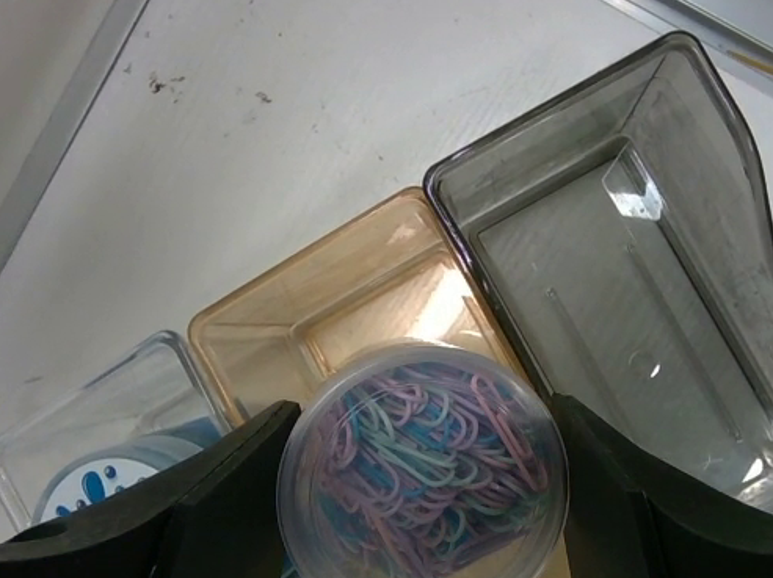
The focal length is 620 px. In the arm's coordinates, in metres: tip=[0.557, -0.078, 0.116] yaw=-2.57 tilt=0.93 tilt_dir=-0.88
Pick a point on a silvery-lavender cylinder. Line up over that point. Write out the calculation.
Silvery-lavender cylinder: at (424, 486)
Where the gripper would land: (428, 413)
Error right in the image ≈ 0.005 m
Error up in the image ≈ -0.011 m
Image right, in the arm's axes = (cos(yaw), sin(yaw)) = (cos(-2.57), sin(-2.57)) = (-0.841, -0.541)
Image up, in the arm's axes = (-sin(yaw), cos(yaw)) = (0.541, -0.841)
Move = error right * image right + error up * image up = 0.005 * (-0.841, -0.541) + (-0.011) * (0.541, -0.841) = (-0.010, 0.007) m
Goal = tip + move = (0.557, -0.078) + (-0.010, 0.007) = (0.547, -0.071) m
Length of the move = sqrt((-0.010)^2 + 0.007^2) = 0.012 m
Lined up already (within 0.02 m)? 0.012 < 0.02, so yes
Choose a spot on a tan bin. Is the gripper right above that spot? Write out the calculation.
Tan bin: at (314, 321)
Where the gripper would land: (428, 413)
Error right in the image ≈ -0.059 m
Error up in the image ≈ 0.028 m
Image right, in the arm's axes = (cos(yaw), sin(yaw)) = (cos(-2.57), sin(-2.57)) = (-0.841, -0.541)
Image up, in the arm's axes = (-sin(yaw), cos(yaw)) = (0.541, -0.841)
Move = error right * image right + error up * image up = -0.059 * (-0.841, -0.541) + 0.028 * (0.541, -0.841) = (0.065, 0.008) m
Goal = tip + move = (0.557, -0.078) + (0.065, 0.008) = (0.622, -0.070) m
Length of the move = sqrt(0.065^2 + 0.008^2) = 0.065 m
Lined up (within 0.02 m)? 0.065 >= 0.02, so no
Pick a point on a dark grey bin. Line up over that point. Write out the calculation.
Dark grey bin: at (635, 282)
Where the gripper would land: (428, 413)
Error right in the image ≈ 0.060 m
Error up in the image ≈ 0.040 m
Image right, in the arm's axes = (cos(yaw), sin(yaw)) = (cos(-2.57), sin(-2.57)) = (-0.841, -0.541)
Image up, in the arm's axes = (-sin(yaw), cos(yaw)) = (0.541, -0.841)
Move = error right * image right + error up * image up = 0.060 * (-0.841, -0.541) + 0.040 * (0.541, -0.841) = (-0.029, -0.066) m
Goal = tip + move = (0.557, -0.078) + (-0.029, -0.066) = (0.528, -0.144) m
Length of the move = sqrt((-0.029)^2 + (-0.066)^2) = 0.072 m
Lined up already (within 0.02 m)? 0.072 >= 0.02, so no
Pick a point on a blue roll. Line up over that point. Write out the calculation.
Blue roll: at (102, 478)
Where the gripper would land: (428, 413)
Error right in the image ≈ -0.092 m
Error up in the image ≈ -0.018 m
Image right, in the arm's axes = (cos(yaw), sin(yaw)) = (cos(-2.57), sin(-2.57)) = (-0.841, -0.541)
Image up, in the arm's axes = (-sin(yaw), cos(yaw)) = (0.541, -0.841)
Move = error right * image right + error up * image up = -0.092 * (-0.841, -0.541) + (-0.018) * (0.541, -0.841) = (0.068, 0.065) m
Goal = tip + move = (0.557, -0.078) + (0.068, 0.065) = (0.625, -0.013) m
Length of the move = sqrt(0.068^2 + 0.065^2) = 0.094 m
Lined up already (within 0.02 m)? 0.094 >= 0.02, so no
